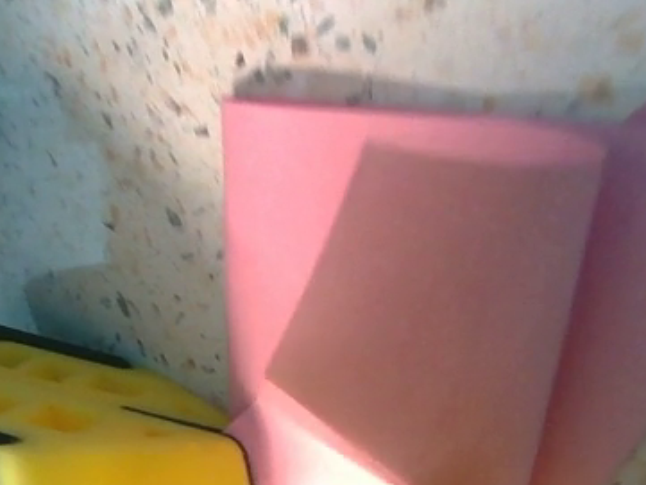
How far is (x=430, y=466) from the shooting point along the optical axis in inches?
3.75

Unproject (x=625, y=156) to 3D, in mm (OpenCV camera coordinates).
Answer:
(31, -9, 74)

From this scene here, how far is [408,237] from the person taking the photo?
0.091m

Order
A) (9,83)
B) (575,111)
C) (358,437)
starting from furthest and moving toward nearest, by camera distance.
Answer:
1. (9,83)
2. (358,437)
3. (575,111)

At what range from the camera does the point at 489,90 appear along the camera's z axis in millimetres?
83

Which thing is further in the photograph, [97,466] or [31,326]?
[31,326]

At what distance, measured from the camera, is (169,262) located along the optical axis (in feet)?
0.417

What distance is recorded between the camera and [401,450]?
0.098 metres

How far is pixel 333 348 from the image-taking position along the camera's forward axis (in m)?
0.102

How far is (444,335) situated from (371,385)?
15 mm

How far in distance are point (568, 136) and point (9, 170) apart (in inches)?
4.93

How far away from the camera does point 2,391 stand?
11.2 cm

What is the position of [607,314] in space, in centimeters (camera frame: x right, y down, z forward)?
(3.1, 0.8, 7.8)

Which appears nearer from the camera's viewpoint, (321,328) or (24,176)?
(321,328)

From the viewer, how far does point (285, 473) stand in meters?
0.115

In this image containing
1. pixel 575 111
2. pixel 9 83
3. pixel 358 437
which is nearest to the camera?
pixel 575 111

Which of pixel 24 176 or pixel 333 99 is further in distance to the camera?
pixel 24 176

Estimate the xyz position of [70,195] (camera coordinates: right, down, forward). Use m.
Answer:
(-0.052, -0.010, 0.143)

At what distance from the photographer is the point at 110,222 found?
0.136 meters

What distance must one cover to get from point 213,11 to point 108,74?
30mm

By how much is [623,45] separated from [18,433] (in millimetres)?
92

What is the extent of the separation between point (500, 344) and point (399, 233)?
19mm
